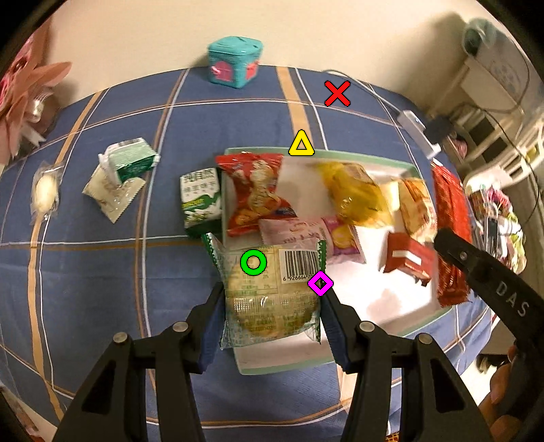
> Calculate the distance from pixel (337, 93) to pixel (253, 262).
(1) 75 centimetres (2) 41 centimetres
2
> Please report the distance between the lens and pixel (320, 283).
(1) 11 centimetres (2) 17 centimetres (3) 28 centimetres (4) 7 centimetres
1
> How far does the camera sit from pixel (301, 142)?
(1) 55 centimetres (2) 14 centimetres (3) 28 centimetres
3
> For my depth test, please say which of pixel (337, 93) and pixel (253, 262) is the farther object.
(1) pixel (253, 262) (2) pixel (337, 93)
2
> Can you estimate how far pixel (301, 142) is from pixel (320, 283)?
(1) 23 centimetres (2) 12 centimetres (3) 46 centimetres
1
